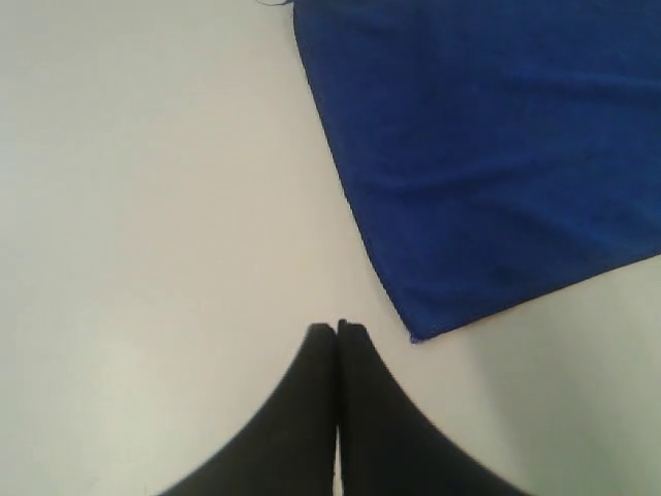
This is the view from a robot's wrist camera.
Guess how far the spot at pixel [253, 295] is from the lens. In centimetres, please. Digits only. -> 34.8
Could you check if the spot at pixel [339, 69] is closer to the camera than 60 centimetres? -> Yes.
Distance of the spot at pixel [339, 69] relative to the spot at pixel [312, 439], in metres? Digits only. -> 0.367
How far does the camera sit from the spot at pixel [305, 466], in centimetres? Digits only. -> 6.5
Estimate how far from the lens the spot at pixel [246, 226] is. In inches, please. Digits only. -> 14.4
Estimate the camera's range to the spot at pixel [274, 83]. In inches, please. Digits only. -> 16.2
